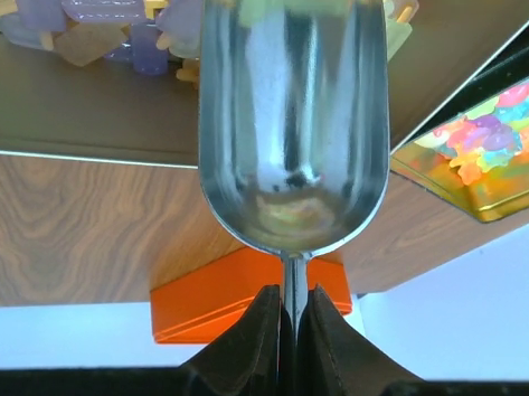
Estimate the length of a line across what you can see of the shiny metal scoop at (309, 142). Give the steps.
Real span ≈ 5.2 cm
Opposite edges: (200, 142), (388, 142)
Span in pixels = 388 - 200 = 188 px
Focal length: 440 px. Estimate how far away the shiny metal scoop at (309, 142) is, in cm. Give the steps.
Distance = focal length · real span / span in pixels = 440 · 5.2 / 188 = 12.2 cm
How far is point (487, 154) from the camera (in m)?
0.32
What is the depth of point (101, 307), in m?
0.57
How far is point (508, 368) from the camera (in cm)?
56.3
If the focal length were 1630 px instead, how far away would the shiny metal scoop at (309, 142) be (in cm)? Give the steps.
Distance = focal length · real span / span in pixels = 1630 · 5.2 / 188 = 45.1 cm
